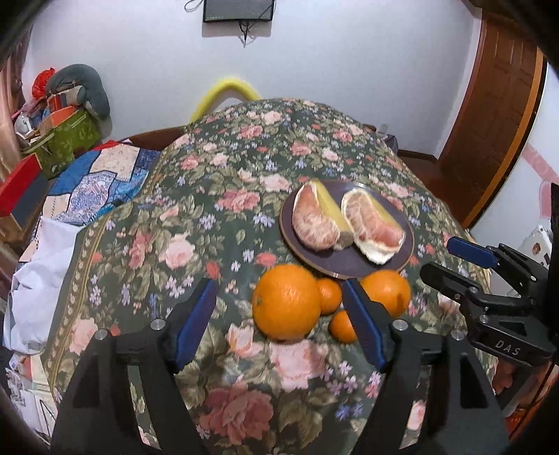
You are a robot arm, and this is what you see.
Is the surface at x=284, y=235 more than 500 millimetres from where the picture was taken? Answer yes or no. No
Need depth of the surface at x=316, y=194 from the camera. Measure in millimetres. 279 millimetres
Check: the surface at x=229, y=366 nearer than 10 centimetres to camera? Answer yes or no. No
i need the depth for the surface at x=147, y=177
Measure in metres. 0.48 metres
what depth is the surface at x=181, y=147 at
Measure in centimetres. 50 centimetres
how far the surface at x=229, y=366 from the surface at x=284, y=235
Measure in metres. 0.16 metres
